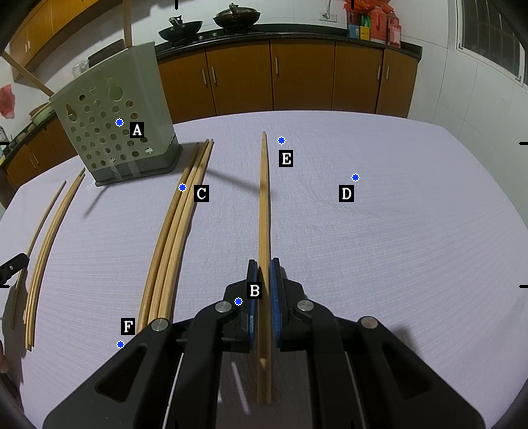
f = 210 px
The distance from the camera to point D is 7.5 in.
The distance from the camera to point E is 9.5 in.
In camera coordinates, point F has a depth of 3.8 in.
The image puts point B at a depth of 3.3 in.
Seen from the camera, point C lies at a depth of 7.6 in.
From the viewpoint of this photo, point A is 6.2 in away.
